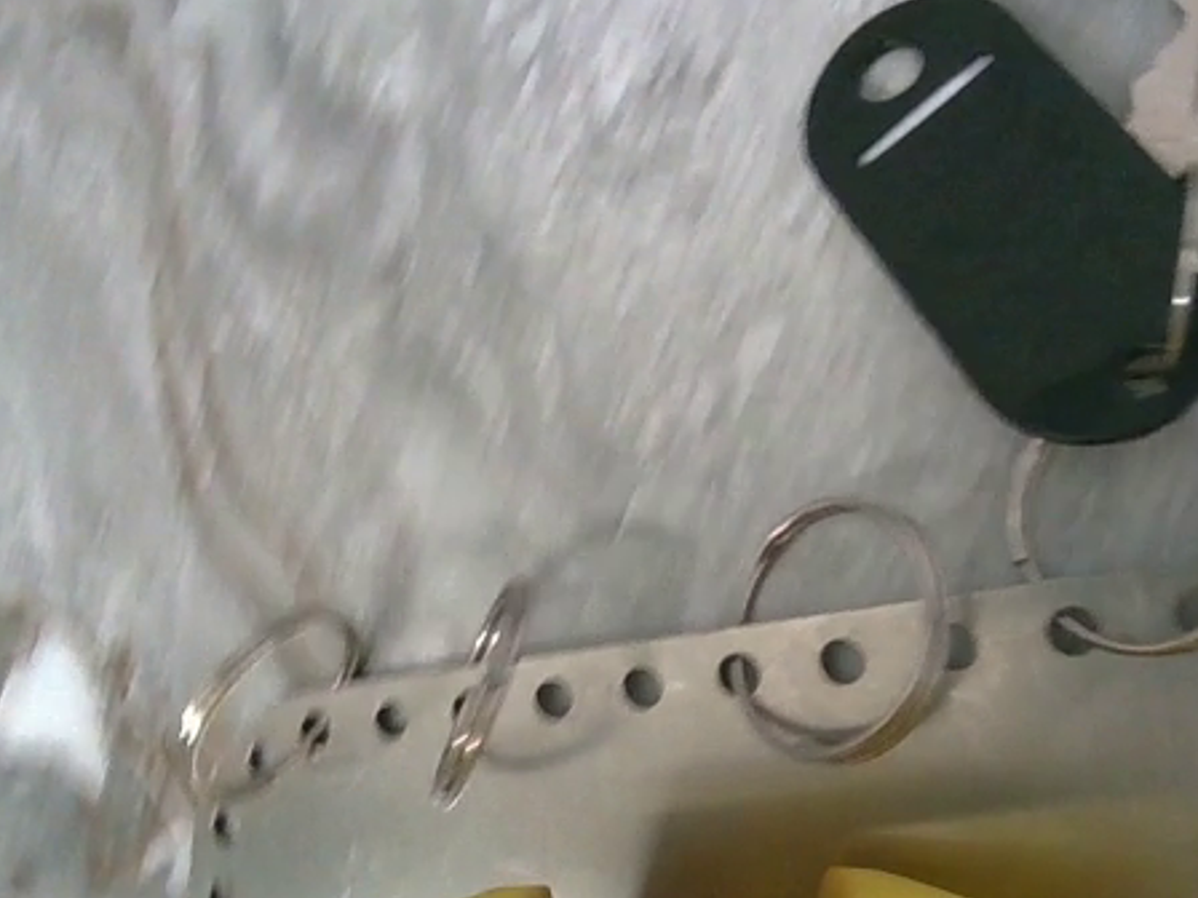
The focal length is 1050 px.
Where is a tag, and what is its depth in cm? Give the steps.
Position in the image: (1014, 212)
Edges: (916, 306), (1127, 134)
Apparent size = √((1127 − 916)² + (306 − 134)²) = 272 px
Real size ≈ 2.2 cm
Depth = focal length × real size / apparent size = 1050 × 2.2 / 272 = 8.5 cm
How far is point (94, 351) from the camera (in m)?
0.136
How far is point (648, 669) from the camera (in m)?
0.105
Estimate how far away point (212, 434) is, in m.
0.127
